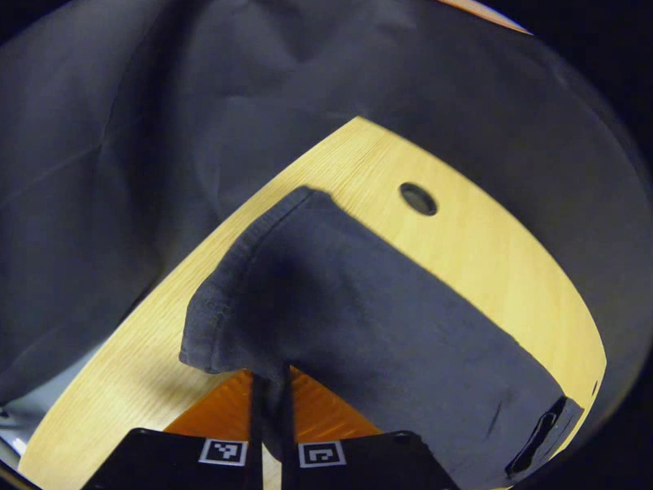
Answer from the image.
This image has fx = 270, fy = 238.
what depth is the surface at 449,349 at
Use meters. -> The surface at 449,349 sits about 0.158 m away.
Work out how far the surface at 278,268 is from the camera's viewpoint. Use meters. -> Around 0.163 m.
What is the true 3D distance from the surface at 201,436 to the surface at 449,349? Use meters. -> 0.166 m or so.
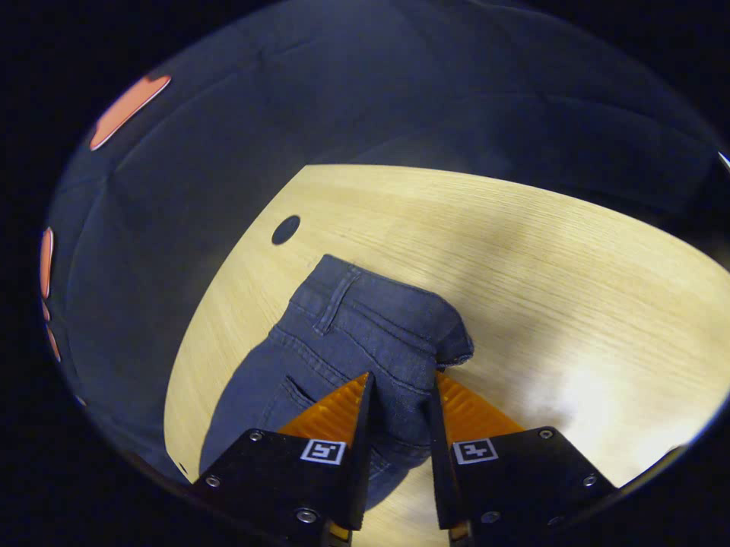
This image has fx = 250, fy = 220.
what depth is the surface at 203,258 at
Use meters. -> The surface at 203,258 sits about 0.365 m away.
Work out how far the surface at 513,369 is from the camera's viewpoint. Use meters. -> Around 0.121 m.
What is the true 3D distance from the surface at 405,184 to the surface at 577,294? Use meters. -> 0.216 m or so.
